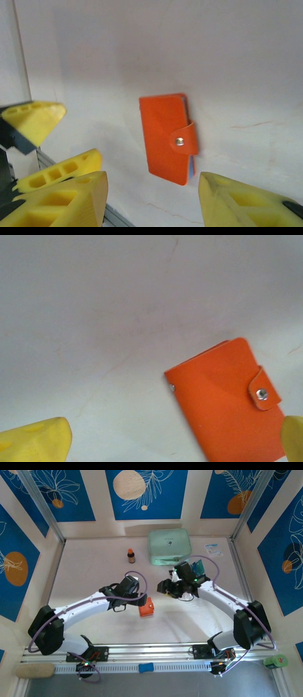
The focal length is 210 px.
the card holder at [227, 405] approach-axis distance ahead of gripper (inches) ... 2.6
